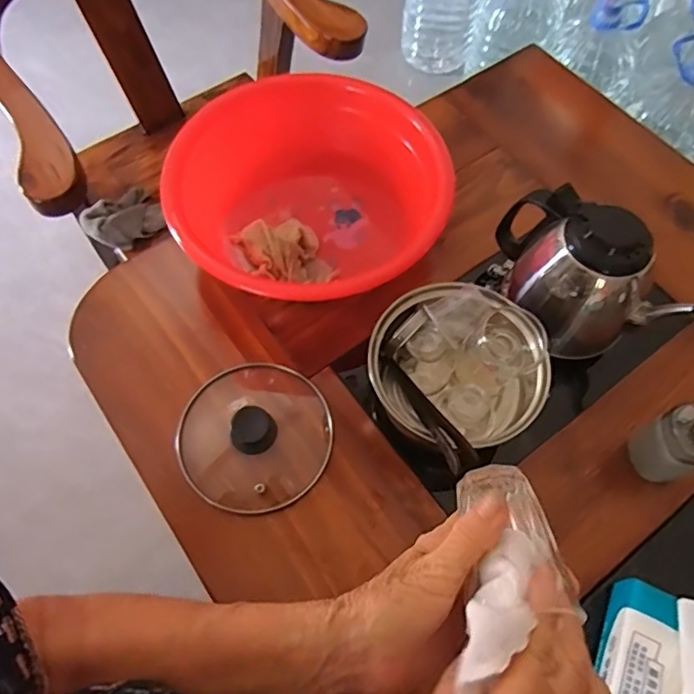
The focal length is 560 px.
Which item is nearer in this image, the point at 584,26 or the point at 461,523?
the point at 461,523

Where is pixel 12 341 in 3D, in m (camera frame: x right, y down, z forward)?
(-0.849, -0.014, 1.420)

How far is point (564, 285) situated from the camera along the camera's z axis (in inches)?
21.38

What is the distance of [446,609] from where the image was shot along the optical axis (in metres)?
0.289

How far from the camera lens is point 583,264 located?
526 mm

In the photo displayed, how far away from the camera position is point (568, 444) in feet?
1.871

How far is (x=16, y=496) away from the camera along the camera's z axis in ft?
3.947

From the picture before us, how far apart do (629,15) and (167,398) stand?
1377 mm

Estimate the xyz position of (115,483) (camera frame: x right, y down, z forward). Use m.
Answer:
(-0.497, 0.292, 1.199)

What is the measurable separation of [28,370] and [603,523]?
1.341 meters

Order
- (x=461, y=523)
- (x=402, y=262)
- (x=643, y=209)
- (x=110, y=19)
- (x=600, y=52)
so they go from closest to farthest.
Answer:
(x=461, y=523) → (x=402, y=262) → (x=643, y=209) → (x=110, y=19) → (x=600, y=52)

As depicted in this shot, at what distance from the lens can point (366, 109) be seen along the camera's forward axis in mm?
651

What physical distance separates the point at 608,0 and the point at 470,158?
90.5 centimetres

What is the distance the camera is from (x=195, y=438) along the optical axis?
1.999ft

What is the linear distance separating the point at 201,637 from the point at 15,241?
1555 millimetres

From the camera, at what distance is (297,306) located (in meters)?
0.632

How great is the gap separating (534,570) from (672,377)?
1.358ft

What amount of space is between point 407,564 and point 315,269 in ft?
1.336

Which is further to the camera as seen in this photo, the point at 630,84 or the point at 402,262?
the point at 630,84

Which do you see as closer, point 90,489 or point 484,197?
point 484,197

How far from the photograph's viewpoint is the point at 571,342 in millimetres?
593

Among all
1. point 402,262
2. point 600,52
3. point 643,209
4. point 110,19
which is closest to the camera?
point 402,262

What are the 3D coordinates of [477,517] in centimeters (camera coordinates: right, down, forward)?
(6.8, 9.0, 29.3)
